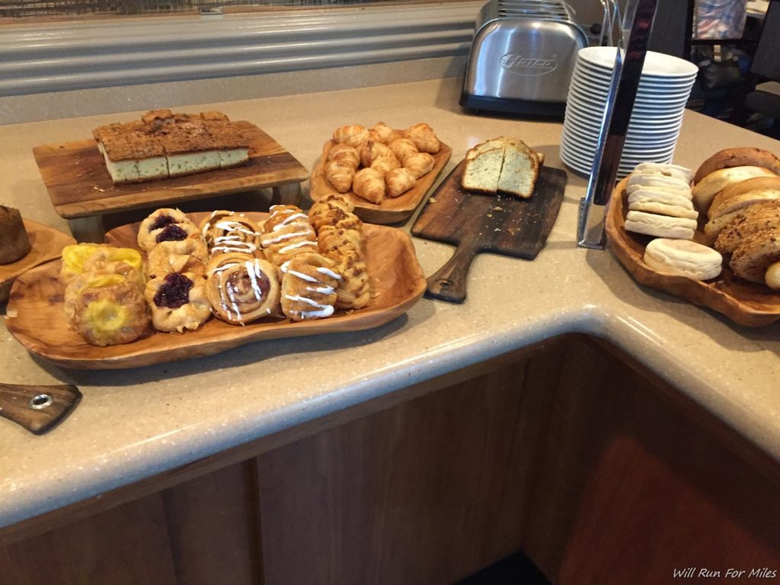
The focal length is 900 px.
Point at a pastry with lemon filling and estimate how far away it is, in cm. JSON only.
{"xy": [106, 309], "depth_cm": 93.4}
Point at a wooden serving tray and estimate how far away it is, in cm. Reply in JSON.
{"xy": [103, 196], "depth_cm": 113.5}
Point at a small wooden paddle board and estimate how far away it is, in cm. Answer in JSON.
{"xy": [485, 227], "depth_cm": 122.9}
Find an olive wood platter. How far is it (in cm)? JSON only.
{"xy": [215, 334], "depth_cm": 97.0}
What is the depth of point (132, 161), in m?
1.171
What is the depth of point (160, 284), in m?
0.987
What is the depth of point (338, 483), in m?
1.128
